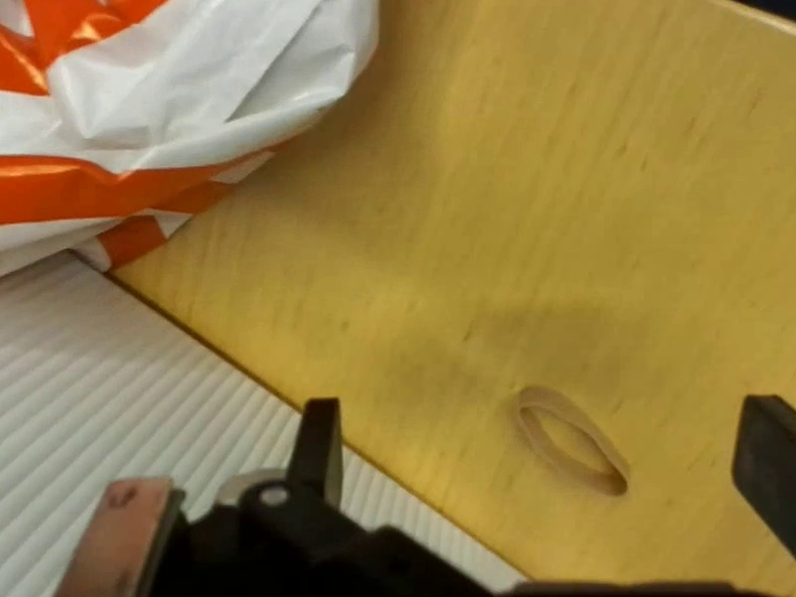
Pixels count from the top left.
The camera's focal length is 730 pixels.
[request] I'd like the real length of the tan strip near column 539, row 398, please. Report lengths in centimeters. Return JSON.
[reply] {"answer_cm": 6.1}
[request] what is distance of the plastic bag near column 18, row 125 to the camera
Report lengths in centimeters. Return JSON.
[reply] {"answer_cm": 20.8}
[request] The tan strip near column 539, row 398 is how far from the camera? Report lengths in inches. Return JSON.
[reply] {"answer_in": 11.4}
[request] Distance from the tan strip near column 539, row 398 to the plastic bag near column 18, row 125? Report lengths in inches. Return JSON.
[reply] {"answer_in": 7.9}
